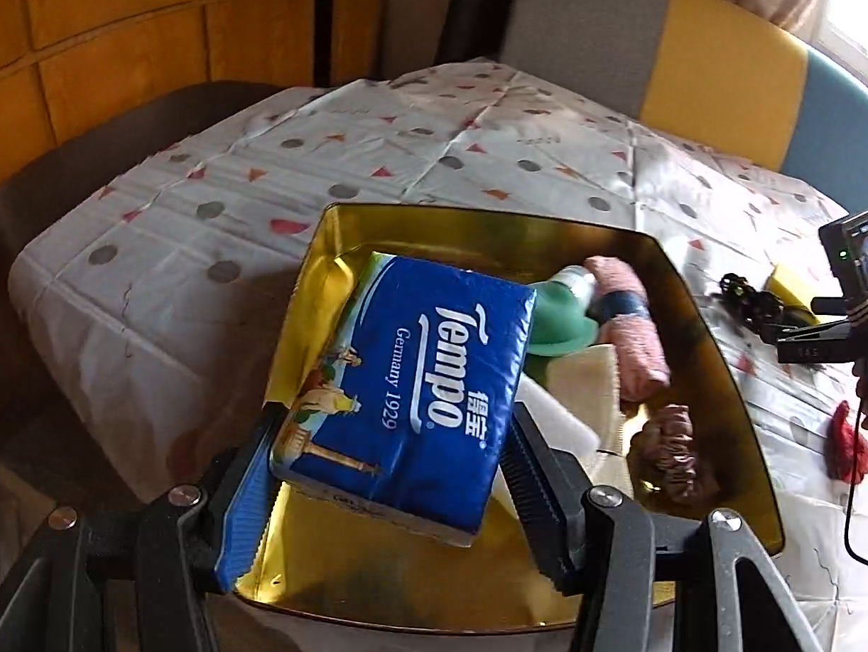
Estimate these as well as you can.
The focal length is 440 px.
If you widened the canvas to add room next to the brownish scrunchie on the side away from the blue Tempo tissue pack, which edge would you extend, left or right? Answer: Right
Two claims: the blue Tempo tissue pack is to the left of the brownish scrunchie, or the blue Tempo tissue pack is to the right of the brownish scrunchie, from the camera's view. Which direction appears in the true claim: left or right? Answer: Left
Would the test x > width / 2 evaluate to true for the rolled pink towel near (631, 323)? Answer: Yes
